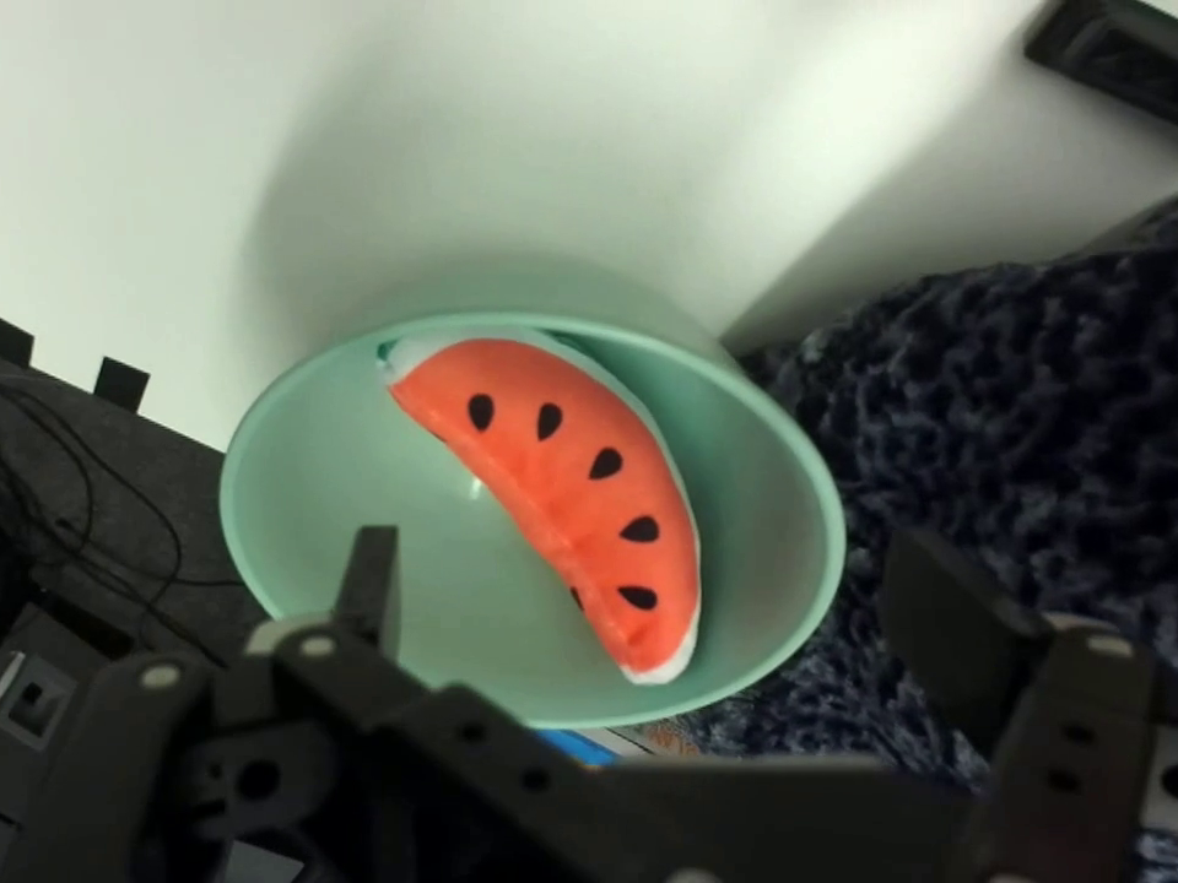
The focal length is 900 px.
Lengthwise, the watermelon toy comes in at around 11.0 centimetres.
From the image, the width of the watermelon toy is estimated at 5.1 centimetres.
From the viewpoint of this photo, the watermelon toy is 26.4 centimetres away.
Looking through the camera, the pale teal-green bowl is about 25.4 centimetres away.
